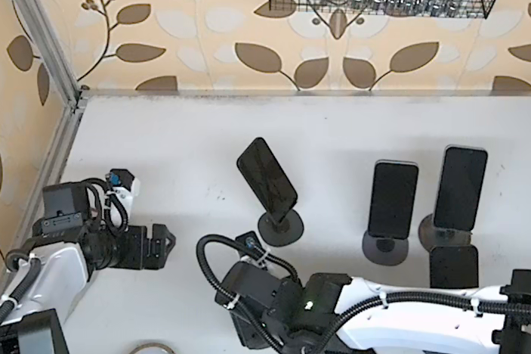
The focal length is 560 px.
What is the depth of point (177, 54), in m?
1.189
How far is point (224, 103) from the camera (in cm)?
121.8
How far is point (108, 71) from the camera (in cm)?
122.7
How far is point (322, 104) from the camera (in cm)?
122.2
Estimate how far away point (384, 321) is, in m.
0.560
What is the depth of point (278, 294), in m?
0.649
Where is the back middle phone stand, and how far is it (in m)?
(387, 250), 0.988 m
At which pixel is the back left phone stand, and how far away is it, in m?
(282, 233), 1.017 m
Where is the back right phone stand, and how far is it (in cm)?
(432, 236), 99.4 cm
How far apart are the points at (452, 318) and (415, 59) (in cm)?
76.4
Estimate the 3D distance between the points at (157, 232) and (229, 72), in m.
0.483
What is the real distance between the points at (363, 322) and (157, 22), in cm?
78.9
